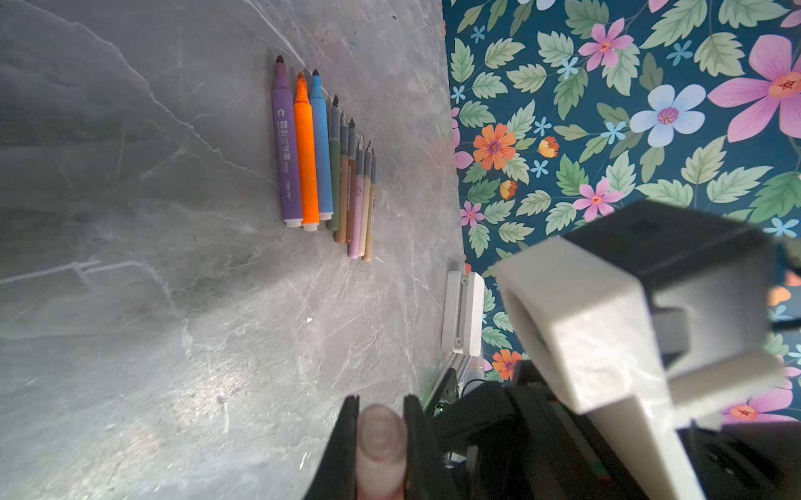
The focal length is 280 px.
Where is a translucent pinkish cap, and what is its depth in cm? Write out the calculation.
Position in the image: (381, 437)
Edges: (356, 451), (407, 452)
Size in the image = sqrt((407 - 356)^2 + (452 - 451)^2) = 51 px
Actual size ≈ 1.3 cm
Depth = focal length * actual size / size in the image = 280 * 1.3 / 51 = 7.1 cm
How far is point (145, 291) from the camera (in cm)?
15.3
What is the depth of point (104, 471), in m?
0.139
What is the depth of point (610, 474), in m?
0.094
